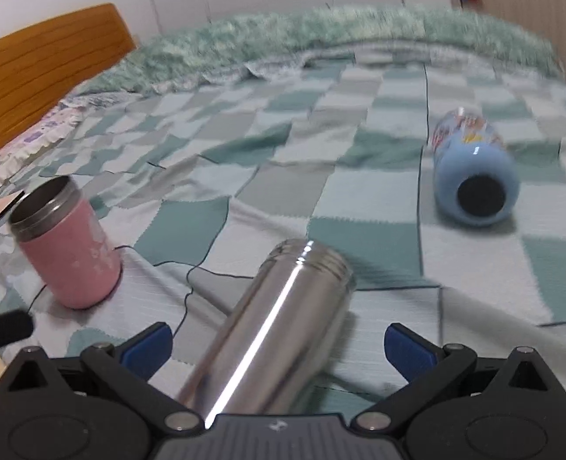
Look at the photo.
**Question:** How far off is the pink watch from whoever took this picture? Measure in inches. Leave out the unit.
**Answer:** No pink watch in view.

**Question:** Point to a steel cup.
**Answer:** (x=270, y=327)

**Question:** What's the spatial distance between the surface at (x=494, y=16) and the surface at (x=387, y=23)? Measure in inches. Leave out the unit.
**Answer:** 53.2

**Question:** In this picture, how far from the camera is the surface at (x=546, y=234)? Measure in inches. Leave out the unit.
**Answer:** 9.1

